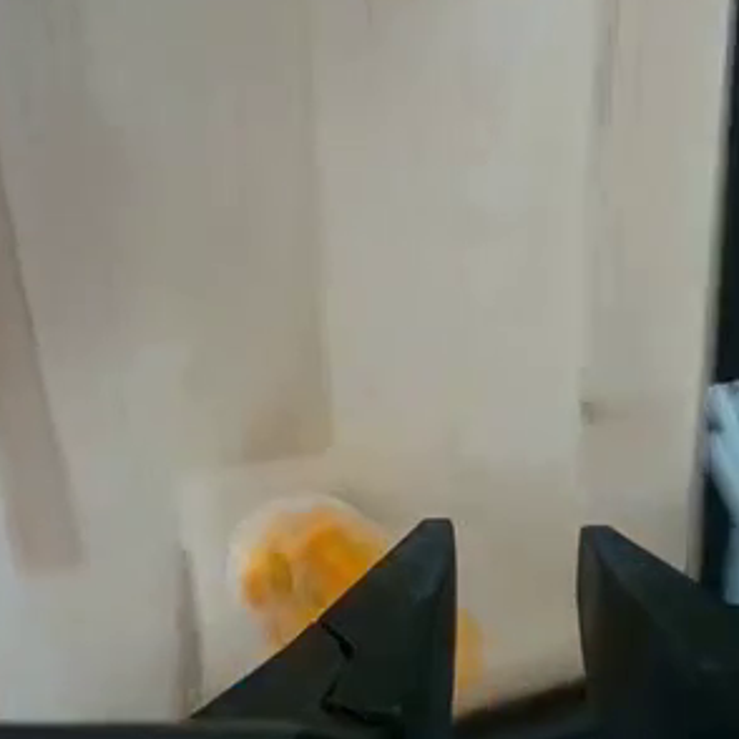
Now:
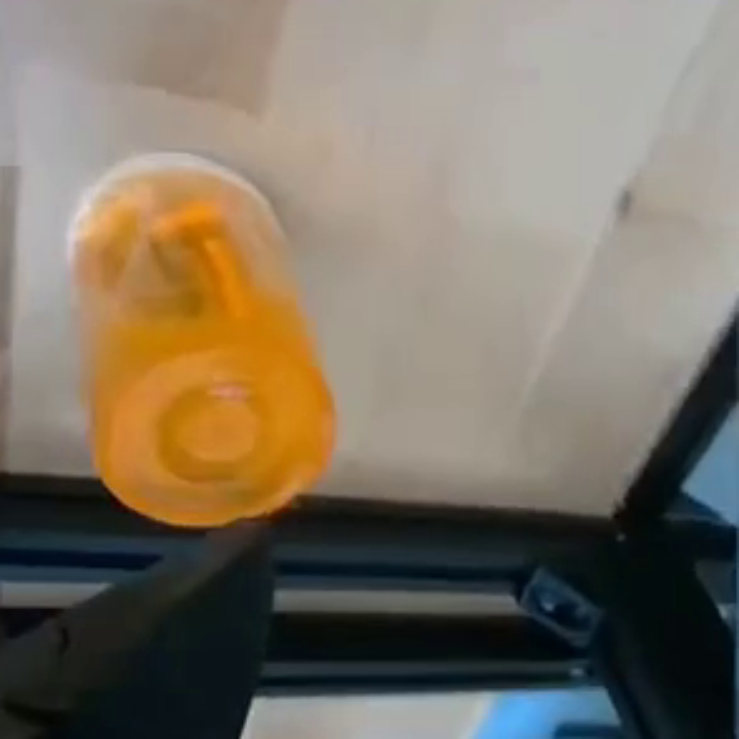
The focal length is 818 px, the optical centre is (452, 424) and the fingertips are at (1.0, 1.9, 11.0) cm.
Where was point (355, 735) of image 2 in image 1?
out of view
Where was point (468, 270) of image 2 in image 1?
[499, 500]
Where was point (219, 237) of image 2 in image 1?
[333, 544]
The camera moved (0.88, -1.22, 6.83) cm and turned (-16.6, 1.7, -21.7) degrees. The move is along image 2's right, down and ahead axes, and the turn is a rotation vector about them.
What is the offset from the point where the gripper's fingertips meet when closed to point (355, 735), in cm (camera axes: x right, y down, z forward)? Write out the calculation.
Same point in image 1: out of view, so can't triangulate
Estimated depth ≈ 31.4 cm
Right of the camera = (x − centre x) × depth / focal length = (355 − 452) × 31.4 / 818 = -3.7 cm
Down from the camera = (y − centre y) × depth / focal length = (735 − 424) × 31.4 / 818 = 11.9 cm
From the fingertips = (right, down, depth) − fingertips = (-3.7, 11.9, 31.4) − (1.0, 1.9, 11.0) = (-4.7, 10.0, 20.4) cm
Between the fingers? no
